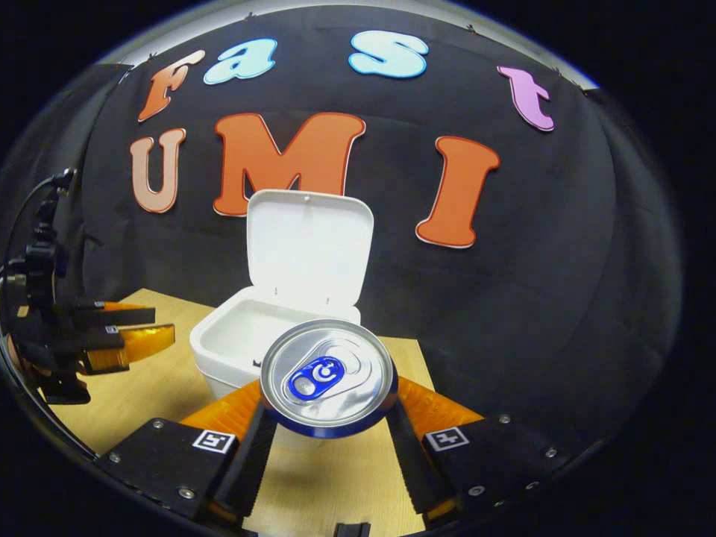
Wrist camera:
- Who is nearer to the camera, pixel 220,227 or pixel 242,312? Tell me briefly.
- Pixel 242,312.
- What's the distance from my viewpoint to pixel 358,153? Tell me briefly.
- It's roughly 444 mm from the lens.
- Let me check the distance from pixel 219,409 to pixel 434,442. Tell me briefly.
- Somewhere around 100 mm.
- Report the point-to-point distance between pixel 165,253 and pixel 352,397. Tell me briefly.
- Roughly 804 mm in a straight line.
- Camera distance of pixel 434,442? Tell me briefly.
- Its depth is about 61 mm.
